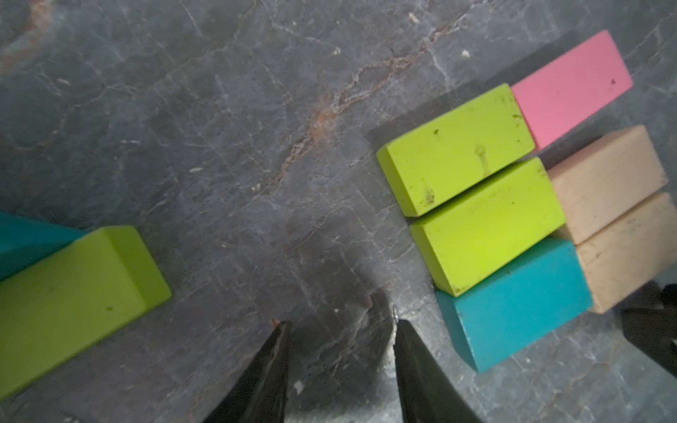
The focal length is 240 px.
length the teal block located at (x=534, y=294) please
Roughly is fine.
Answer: 62 millimeters
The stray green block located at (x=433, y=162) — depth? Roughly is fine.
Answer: 94 millimeters
